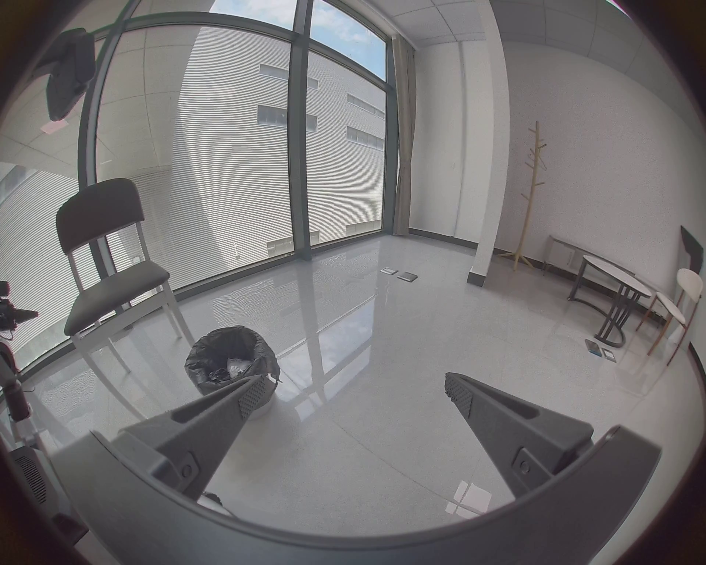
The front-to-back separation from the spot at column 206, row 233 back to the spot at column 378, row 226 is 5 ft.
Of the two, the spot at column 449, row 171 and the spot at column 304, row 254, the farther is the spot at column 449, row 171.
The spot at column 314, row 313 appears at a camera distance of 3 ft.
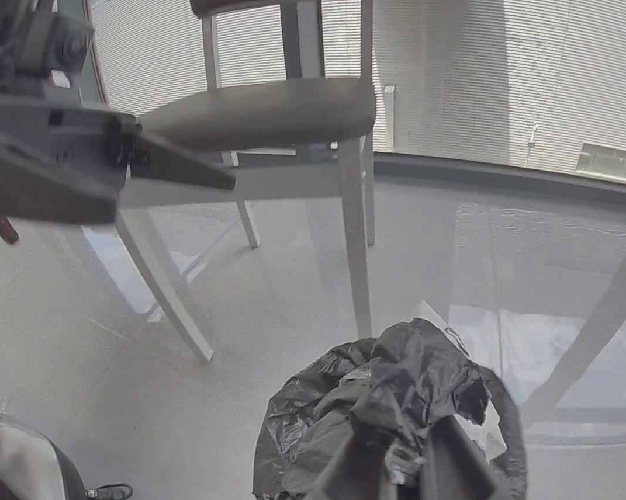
The front-to-back separation from the spot at column 456, row 49 back to the spot at column 387, row 133 is 1 ft.
Of the two, the spot at column 199, row 415 and the spot at column 411, row 250, the farther is the spot at column 411, row 250.
The spot at column 259, row 198 appears at a camera distance of 1 ft.
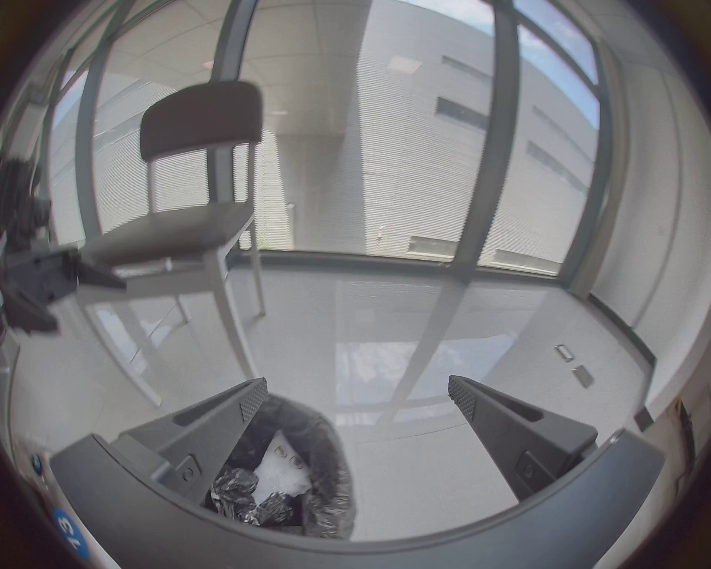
Of the two, the spot at column 464, row 303 and the spot at column 346, row 315, the farther is the spot at column 464, row 303.
The spot at column 360, row 201 appears at a camera distance of 3 ft.
